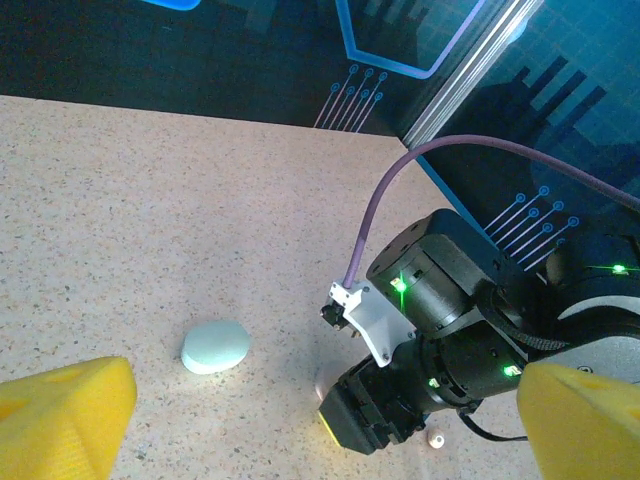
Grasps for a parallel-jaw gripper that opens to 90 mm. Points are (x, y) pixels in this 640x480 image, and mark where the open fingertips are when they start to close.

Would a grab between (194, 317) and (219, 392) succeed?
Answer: Yes

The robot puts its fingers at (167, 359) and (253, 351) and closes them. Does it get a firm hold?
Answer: Yes

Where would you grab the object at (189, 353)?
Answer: [[204, 320], [221, 385]]

